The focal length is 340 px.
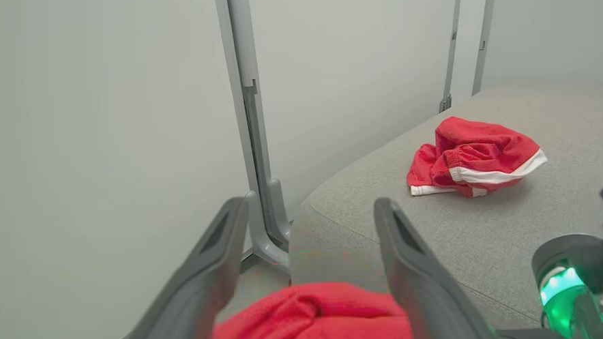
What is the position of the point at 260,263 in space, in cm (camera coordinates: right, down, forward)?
(-11.3, 26.8, 94.0)

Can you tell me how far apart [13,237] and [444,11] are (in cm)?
149.0

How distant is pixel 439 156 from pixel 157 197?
1.754 feet

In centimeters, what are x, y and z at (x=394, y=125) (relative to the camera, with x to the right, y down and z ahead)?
(36.3, -16.9, 127.9)

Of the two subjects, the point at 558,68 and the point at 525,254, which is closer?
the point at 525,254

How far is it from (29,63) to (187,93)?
9.48 inches

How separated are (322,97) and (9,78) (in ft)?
2.159

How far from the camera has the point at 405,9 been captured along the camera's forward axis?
1112 mm

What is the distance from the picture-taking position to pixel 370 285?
0.466 metres

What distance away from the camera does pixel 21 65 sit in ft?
1.530

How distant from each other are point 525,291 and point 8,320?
2.440 feet

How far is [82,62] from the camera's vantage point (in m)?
0.519

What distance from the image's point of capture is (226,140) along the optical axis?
0.741 meters

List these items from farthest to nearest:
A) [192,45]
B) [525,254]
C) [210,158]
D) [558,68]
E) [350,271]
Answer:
[558,68]
[210,158]
[192,45]
[350,271]
[525,254]

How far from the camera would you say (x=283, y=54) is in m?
0.791

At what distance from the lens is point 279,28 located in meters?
0.762

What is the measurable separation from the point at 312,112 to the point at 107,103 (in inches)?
19.83

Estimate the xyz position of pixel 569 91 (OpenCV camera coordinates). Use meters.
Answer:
(0.813, -0.240, 0.954)

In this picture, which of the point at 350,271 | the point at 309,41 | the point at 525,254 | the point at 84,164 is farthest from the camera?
the point at 309,41

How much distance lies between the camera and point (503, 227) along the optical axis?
42.3cm

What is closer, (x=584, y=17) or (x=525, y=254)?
(x=525, y=254)

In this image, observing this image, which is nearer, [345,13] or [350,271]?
[350,271]

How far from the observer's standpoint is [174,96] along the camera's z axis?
63.5 centimetres
